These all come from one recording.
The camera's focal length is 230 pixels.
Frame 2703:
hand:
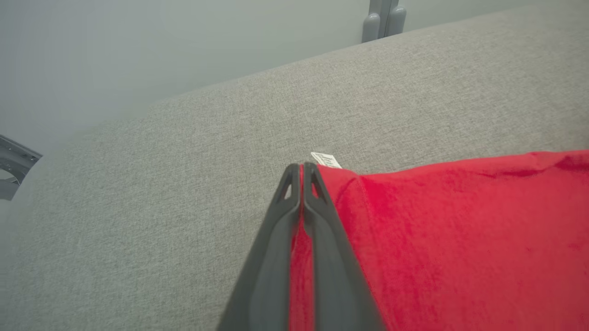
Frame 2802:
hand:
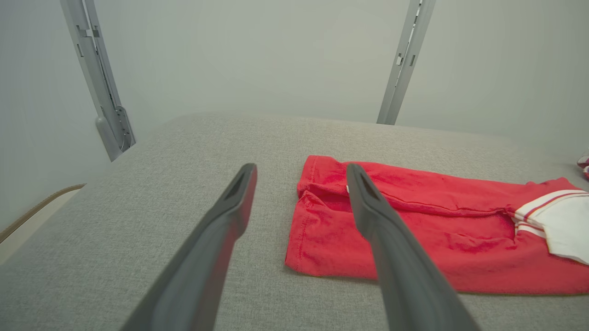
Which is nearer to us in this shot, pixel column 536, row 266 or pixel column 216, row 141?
Pixel column 536, row 266

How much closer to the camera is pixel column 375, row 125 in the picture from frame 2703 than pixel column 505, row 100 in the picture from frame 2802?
22.9 in

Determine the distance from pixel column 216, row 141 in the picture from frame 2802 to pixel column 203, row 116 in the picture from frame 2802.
Approx. 5.7 in

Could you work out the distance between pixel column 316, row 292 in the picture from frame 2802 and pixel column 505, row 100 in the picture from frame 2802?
Approx. 39.0 in

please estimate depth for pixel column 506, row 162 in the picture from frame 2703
Approx. 6.1 in

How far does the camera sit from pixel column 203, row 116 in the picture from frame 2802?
Approx. 19.9 in

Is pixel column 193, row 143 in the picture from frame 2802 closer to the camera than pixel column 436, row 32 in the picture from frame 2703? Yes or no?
No

